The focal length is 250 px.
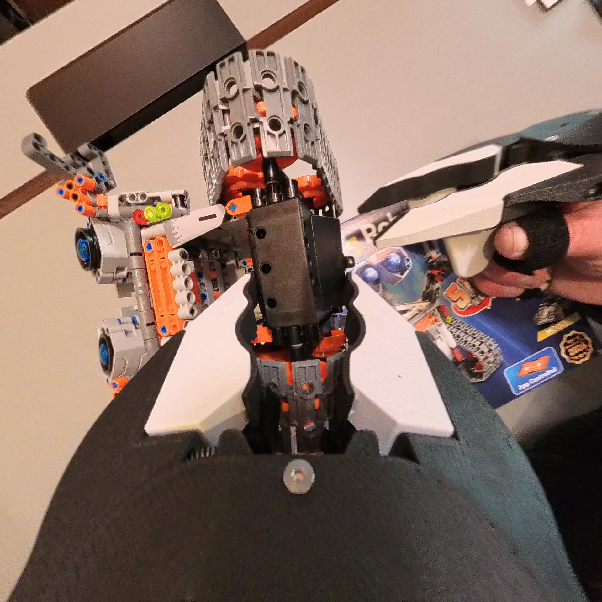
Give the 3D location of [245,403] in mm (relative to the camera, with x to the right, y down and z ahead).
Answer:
(-15, 28, 70)

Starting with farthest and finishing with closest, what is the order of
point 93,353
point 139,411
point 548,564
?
point 93,353
point 139,411
point 548,564

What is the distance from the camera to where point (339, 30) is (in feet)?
1.017

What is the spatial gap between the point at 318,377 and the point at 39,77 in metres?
0.481

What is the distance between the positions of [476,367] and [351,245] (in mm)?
163

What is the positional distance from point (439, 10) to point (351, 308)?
1.458ft

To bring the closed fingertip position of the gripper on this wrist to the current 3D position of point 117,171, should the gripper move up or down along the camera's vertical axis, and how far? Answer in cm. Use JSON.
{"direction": "up", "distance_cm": 13.9}

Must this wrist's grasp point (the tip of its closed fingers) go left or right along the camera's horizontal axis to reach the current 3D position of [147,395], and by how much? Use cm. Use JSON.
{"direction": "left", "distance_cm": 4.2}

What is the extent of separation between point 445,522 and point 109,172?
10.27 inches

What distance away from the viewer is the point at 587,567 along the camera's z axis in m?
0.184

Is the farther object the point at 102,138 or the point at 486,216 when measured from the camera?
the point at 102,138

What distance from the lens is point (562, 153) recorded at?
0.465 feet

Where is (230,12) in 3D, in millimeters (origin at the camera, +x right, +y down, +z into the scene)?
(-87, -354, 310)

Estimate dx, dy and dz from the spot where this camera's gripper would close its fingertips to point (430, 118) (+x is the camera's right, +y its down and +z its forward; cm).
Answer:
(15.7, -20.5, 15.4)

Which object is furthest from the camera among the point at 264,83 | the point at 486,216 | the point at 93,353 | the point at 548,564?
the point at 93,353

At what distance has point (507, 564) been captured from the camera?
0.128 ft

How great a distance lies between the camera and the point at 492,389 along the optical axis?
236 millimetres

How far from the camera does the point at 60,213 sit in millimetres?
296

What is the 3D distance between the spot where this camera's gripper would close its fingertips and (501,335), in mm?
214

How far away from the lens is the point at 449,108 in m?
0.307

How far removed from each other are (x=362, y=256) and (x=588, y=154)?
5.81 inches

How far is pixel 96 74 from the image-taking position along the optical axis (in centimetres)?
30.4

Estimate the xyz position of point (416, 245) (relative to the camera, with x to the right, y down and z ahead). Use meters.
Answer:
(0.111, -0.053, 0.243)

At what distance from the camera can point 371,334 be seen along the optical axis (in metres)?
0.089

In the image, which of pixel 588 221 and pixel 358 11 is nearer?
pixel 588 221

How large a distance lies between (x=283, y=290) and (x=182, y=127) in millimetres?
308

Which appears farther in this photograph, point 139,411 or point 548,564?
point 139,411
